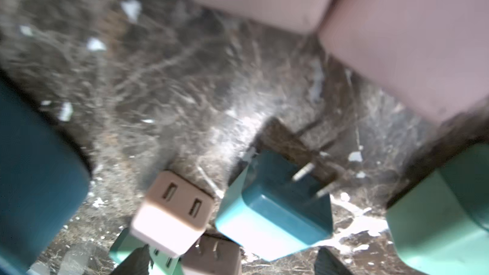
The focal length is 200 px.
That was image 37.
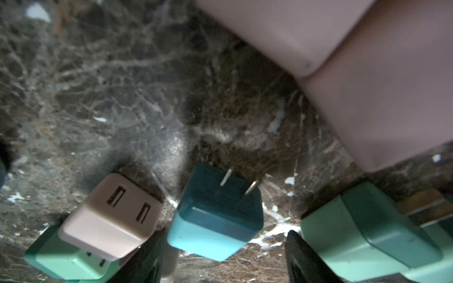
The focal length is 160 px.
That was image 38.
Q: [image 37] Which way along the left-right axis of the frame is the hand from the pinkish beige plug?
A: Right.
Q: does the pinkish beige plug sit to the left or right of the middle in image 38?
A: Left.
